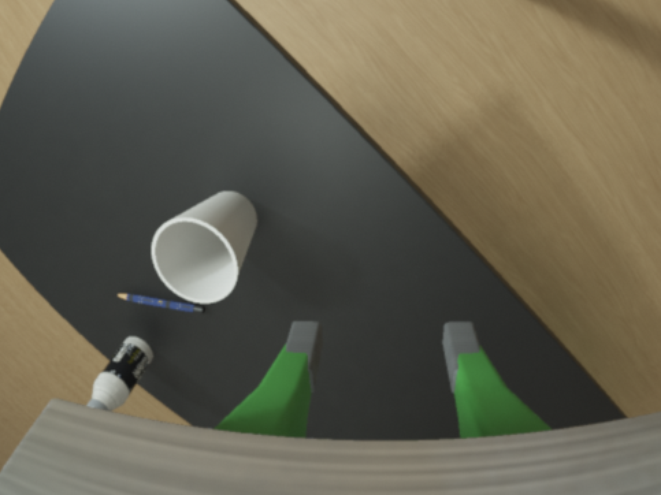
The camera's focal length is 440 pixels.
Q1. Let me know the depth of the pencil at <163, 302>. Give it in centimeters.
A1. 53.9

Q2. Is pixel <43, 172> less than 69 cm from the camera? Write 1 for yes and 0 for no.
A2. 1

Q3. In terms of distance to the camera, which is greater: pixel <500, 141> or the bottle at <121, 375>?
A3. pixel <500, 141>

